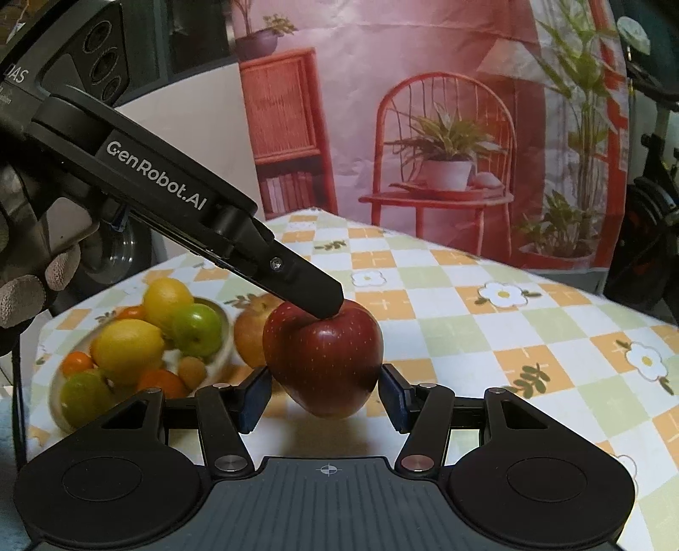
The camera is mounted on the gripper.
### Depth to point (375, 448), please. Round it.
About 18 cm.

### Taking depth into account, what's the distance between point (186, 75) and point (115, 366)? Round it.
I'd say 127 cm.

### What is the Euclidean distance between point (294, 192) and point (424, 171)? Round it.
About 36 cm, straight-line.

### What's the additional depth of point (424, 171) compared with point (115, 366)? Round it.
Approximately 59 cm.

